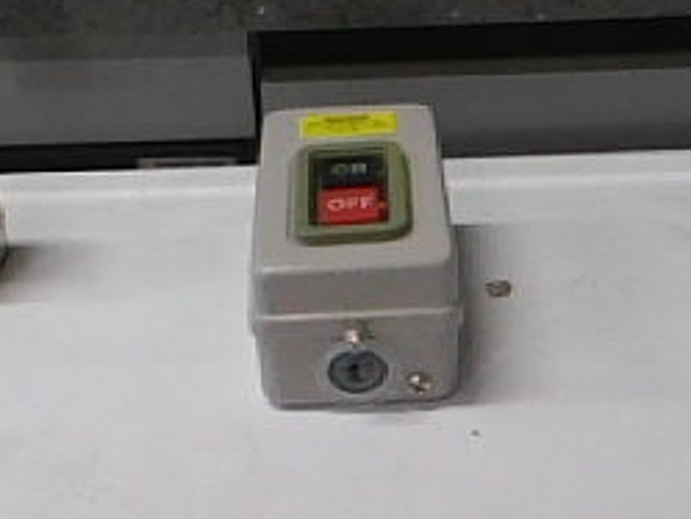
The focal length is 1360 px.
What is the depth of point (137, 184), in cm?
51.8
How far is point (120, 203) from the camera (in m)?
0.506
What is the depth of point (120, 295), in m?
0.453
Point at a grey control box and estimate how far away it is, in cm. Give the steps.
Pixel: (353, 309)
Edges: (254, 259), (456, 252)
Size in pixels = √((456 - 254)² + (259 - 252)²) = 202 px
Real size ≈ 5.5 cm
Distance from the camera = focal length × real size / size in pixels = 1360 × 5.5 / 202 = 37.0 cm
